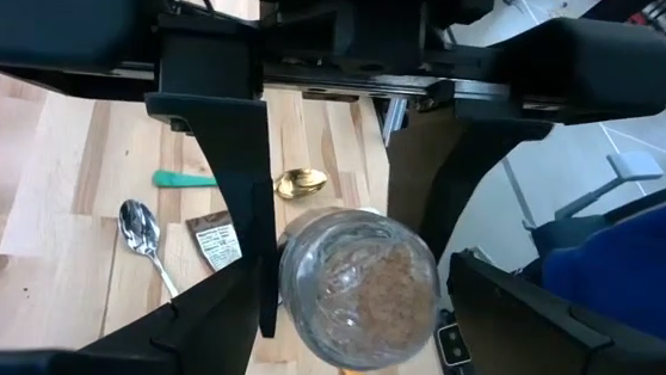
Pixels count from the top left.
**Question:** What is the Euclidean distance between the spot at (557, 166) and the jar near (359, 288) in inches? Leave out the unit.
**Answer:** 120.2

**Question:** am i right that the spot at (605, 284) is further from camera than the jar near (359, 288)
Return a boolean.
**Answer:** True

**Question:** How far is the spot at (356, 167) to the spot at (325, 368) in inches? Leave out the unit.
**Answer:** 11.2

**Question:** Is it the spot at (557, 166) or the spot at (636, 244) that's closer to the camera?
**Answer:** spot at (636, 244)

